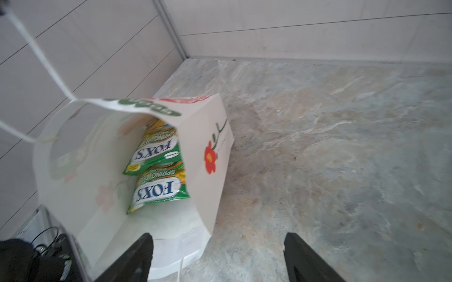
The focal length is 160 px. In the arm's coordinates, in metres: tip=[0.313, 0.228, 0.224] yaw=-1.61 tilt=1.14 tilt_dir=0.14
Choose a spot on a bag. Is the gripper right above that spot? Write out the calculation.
Bag: at (215, 136)
Going straight down, the gripper lands at: (261, 263)
Offset right in the image: about -0.029 m
Offset up in the image: about 0.146 m
Image right, in the arm's axes = (cos(yaw), sin(yaw)) = (cos(-1.61), sin(-1.61)) = (-0.039, -0.999)
Image up, in the arm's axes = (-sin(yaw), cos(yaw)) = (0.999, -0.039)
Move = offset right * image right + offset up * image up = -0.029 * (-0.039, -0.999) + 0.146 * (0.999, -0.039) = (0.147, 0.023) m
Goal = tip + move = (0.313, 0.228) + (0.147, 0.023) = (0.460, 0.251) m
Distance to move = sqrt(0.147^2 + 0.023^2) = 0.149 m
Lined up (within 0.02 m)? 0.149 >= 0.02, so no
